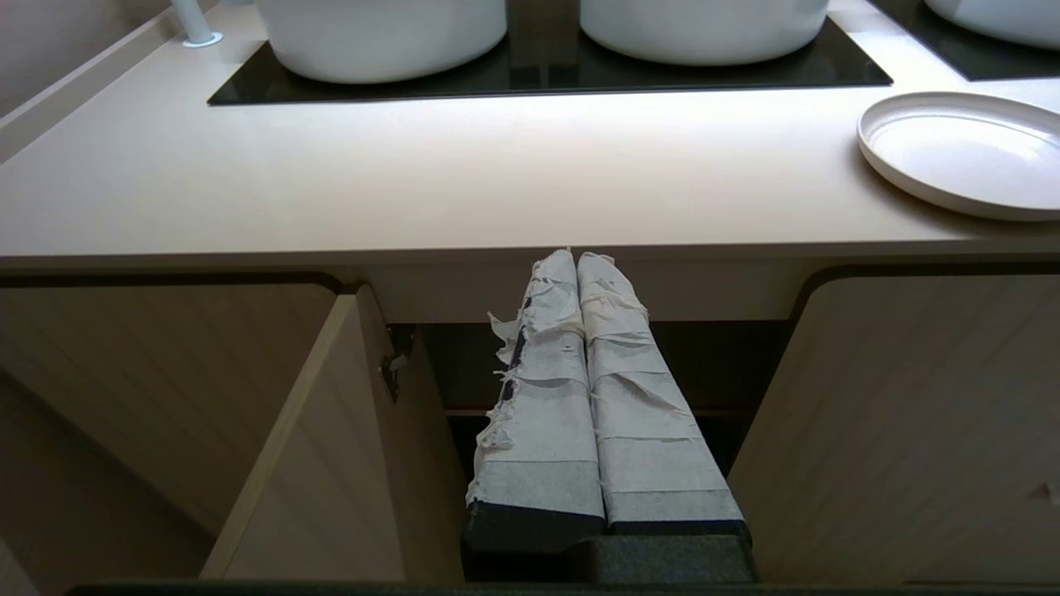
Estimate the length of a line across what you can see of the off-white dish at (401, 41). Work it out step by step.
Actual size ≈ 27.9 cm
Edges: (270, 41), (498, 41)
Size in pixels = 498 - 270 = 228 px
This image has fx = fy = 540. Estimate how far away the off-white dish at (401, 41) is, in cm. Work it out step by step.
Distance = focal length · actual size / size in pixels = 540 · 27.9 / 228 = 66.1 cm
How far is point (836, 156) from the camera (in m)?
0.509
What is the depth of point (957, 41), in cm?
67.6
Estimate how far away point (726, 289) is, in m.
0.467
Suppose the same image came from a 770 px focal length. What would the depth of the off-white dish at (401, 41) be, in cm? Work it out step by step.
Distance = focal length · actual size / size in pixels = 770 · 27.9 / 228 = 94.2 cm
